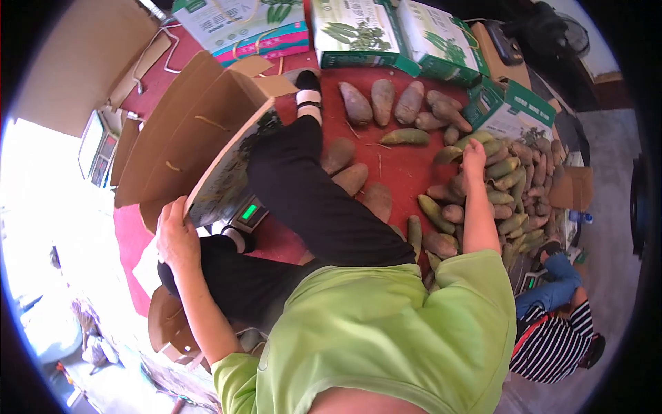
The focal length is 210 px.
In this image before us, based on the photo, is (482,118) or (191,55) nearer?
(482,118)

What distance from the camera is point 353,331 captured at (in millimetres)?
221

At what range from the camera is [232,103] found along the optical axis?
43.8cm

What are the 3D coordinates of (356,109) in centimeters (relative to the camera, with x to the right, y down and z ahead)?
(10.1, -30.5, 62.1)

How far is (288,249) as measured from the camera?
29.96 inches

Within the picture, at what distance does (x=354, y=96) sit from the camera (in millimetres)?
618

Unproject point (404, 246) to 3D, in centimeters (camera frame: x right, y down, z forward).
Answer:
(15.7, 8.0, 39.1)

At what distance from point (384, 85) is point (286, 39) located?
389 millimetres

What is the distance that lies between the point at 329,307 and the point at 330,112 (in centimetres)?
62.0

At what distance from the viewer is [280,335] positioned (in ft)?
0.877

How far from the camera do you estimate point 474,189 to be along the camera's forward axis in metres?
0.368

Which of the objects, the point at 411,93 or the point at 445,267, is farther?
the point at 411,93

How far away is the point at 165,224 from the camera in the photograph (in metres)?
0.245

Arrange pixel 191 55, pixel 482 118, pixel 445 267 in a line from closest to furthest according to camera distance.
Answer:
pixel 445 267 < pixel 482 118 < pixel 191 55

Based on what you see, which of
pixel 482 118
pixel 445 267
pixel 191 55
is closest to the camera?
pixel 445 267

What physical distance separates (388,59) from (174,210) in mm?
755

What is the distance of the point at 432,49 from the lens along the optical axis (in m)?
0.500

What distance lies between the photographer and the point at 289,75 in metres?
0.595

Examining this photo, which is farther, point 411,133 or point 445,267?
point 411,133

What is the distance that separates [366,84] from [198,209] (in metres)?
0.699

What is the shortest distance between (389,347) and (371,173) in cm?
61.8

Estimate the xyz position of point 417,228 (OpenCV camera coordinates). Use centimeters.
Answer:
(32.4, 7.9, 69.0)

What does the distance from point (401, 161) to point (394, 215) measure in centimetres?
19.7
